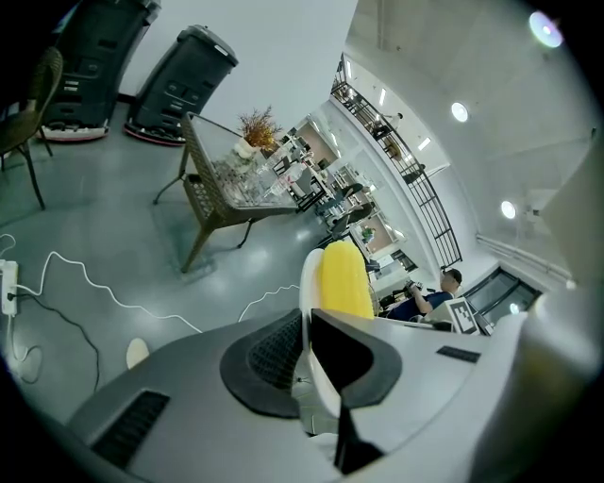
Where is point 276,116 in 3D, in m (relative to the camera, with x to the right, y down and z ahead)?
(-0.520, -2.418, 2.234)

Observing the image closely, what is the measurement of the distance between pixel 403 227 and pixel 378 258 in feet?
5.061

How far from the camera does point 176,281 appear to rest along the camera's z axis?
65.2 cm

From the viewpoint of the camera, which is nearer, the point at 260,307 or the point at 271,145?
the point at 271,145

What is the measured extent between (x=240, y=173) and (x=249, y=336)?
0.697 meters

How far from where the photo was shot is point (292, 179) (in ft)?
2.317

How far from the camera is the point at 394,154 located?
3982 mm

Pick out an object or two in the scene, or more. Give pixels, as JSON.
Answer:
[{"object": "small white round plate", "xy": [310, 281]}]

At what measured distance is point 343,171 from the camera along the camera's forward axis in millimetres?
4559

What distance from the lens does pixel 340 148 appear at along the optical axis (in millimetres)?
4586

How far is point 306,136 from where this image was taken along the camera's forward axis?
498.1 cm

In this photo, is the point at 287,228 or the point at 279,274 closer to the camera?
the point at 279,274

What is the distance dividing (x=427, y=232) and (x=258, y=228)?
519.7 centimetres

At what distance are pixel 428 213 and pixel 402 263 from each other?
233.7 centimetres

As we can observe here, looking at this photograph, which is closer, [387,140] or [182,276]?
[182,276]

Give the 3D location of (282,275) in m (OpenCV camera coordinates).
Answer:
(-0.223, 0.377, 1.474)

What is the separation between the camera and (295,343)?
9.1 cm

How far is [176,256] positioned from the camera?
709mm
